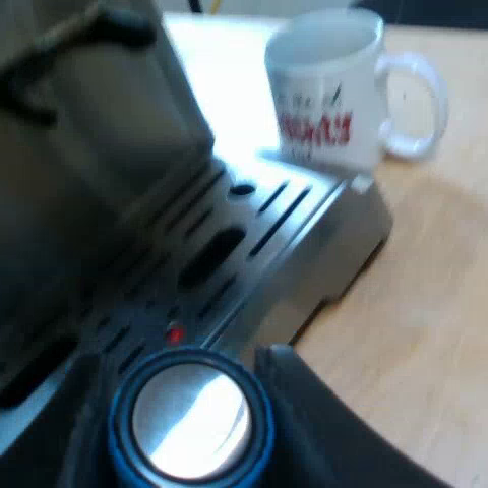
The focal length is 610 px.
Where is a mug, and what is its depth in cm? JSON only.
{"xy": [328, 65], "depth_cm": 39.2}
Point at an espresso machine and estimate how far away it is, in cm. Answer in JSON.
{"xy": [46, 228], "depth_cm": 35.7}
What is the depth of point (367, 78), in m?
0.403
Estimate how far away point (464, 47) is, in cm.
53.5
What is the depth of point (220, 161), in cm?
41.8
